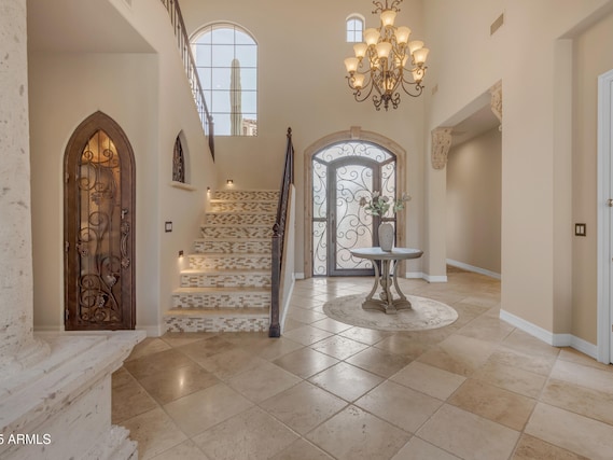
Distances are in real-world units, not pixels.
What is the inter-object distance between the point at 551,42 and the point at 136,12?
3984mm

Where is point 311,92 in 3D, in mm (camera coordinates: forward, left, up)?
(6250, -130, 2884)

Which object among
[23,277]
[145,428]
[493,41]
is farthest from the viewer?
[493,41]

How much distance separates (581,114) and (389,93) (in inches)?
76.1

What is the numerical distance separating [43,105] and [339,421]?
4116 millimetres

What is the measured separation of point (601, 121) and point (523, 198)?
1001 millimetres

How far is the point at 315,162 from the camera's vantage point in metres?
6.37

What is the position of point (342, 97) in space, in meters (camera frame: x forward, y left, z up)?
(6.24, -0.76, 2.78)

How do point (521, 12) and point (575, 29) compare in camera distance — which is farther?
point (521, 12)

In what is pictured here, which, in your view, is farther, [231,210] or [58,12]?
[231,210]

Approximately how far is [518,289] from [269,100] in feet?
18.0

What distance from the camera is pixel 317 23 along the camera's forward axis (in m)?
6.23

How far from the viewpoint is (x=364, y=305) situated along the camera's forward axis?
4.13 metres

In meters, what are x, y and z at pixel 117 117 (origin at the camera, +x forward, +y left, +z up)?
(3.29, 2.01, 1.20)

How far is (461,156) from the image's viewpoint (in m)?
7.76

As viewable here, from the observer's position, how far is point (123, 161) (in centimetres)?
331

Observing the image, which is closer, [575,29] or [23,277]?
[23,277]

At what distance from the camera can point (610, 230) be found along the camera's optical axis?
247 centimetres

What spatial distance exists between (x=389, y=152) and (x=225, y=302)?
4.64m

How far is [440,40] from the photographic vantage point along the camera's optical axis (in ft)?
17.6

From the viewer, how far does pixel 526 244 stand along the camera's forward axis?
3255 mm

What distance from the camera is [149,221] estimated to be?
3329 millimetres

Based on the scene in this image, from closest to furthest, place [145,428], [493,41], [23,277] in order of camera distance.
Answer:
[23,277]
[145,428]
[493,41]
